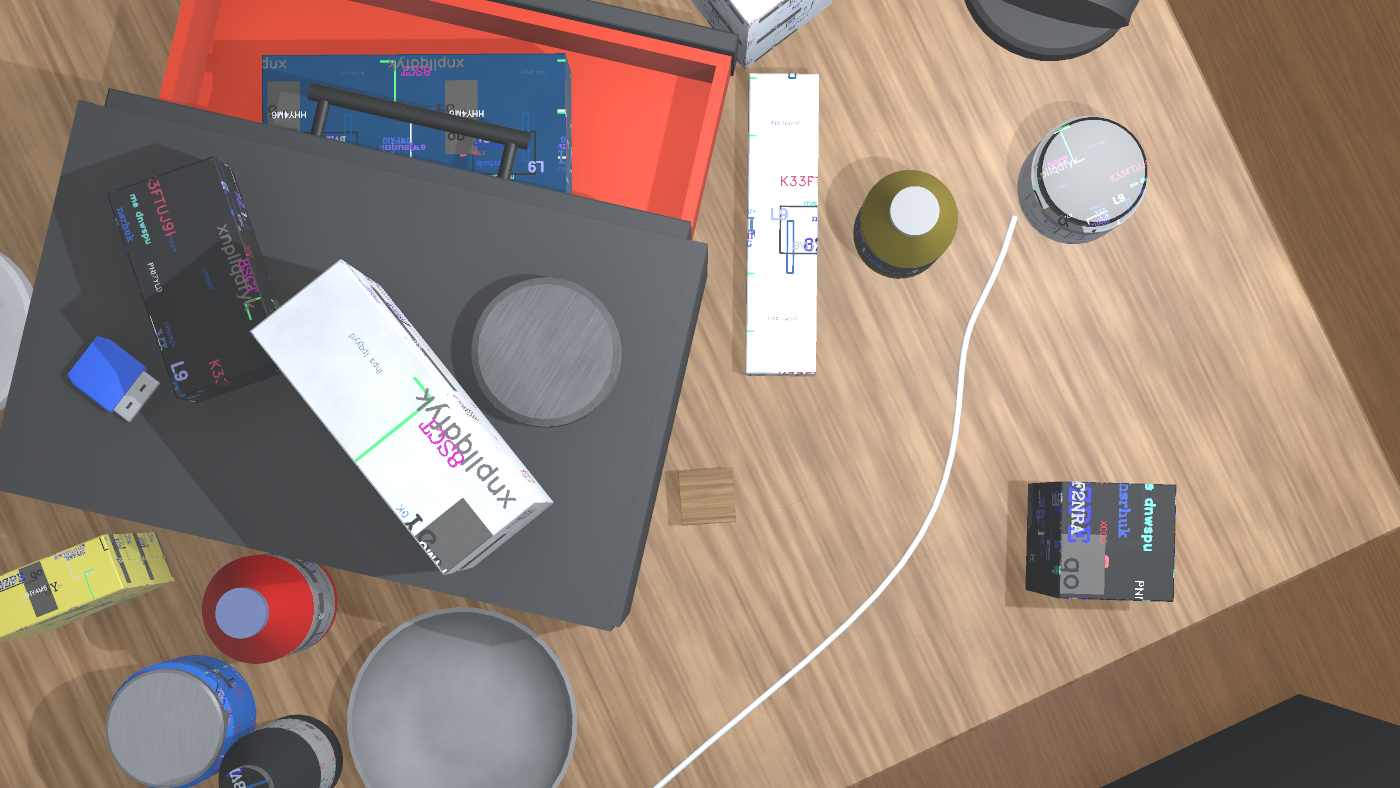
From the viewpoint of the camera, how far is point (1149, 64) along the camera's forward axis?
6.613 ft

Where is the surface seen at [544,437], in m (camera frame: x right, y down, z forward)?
(-0.090, 0.025, 1.763)

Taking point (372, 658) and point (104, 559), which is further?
point (372, 658)

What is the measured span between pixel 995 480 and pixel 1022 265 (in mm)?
143

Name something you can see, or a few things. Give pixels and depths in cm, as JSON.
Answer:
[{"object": "plug", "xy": [113, 378], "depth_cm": 175.4}, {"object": "cube", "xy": [707, 496], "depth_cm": 197.0}]

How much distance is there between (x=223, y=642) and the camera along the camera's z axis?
1848 mm

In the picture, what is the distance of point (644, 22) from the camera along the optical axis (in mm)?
1901

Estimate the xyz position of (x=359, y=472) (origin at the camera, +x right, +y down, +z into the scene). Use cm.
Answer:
(-19.7, 4.5, 176.2)

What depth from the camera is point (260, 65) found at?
78.94 inches

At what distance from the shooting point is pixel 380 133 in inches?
75.40

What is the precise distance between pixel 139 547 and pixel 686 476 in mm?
352

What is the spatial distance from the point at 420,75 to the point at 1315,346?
0.614m

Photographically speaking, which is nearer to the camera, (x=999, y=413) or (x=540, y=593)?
(x=540, y=593)

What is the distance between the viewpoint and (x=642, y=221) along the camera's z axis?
1778 mm

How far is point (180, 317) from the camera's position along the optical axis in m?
1.694

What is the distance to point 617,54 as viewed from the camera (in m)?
1.970

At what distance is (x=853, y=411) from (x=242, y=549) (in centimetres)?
41.3
